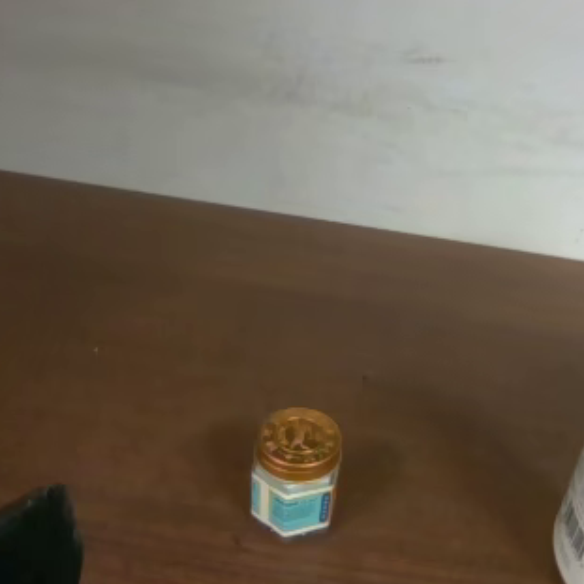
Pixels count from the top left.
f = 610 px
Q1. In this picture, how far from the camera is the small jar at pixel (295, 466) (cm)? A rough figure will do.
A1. 27 cm

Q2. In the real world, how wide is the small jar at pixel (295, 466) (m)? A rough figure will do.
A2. 0.04 m

